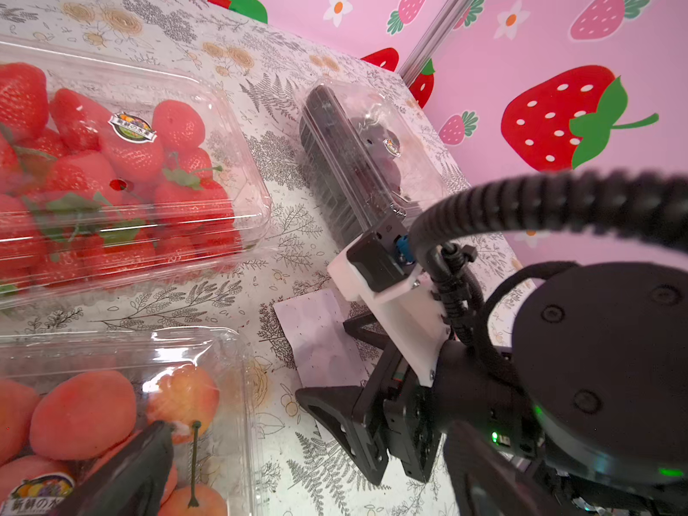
In this wrist-cam shot, should you move up or down to point straight at the sticker at <131, 127>?
Answer:
up
what is distance of the sticker at <131, 127> to the camera
I need it in cm.
Answer:
19.0
So is the sticker at <131, 127> left of the fingers, or right of them?
Answer:
left
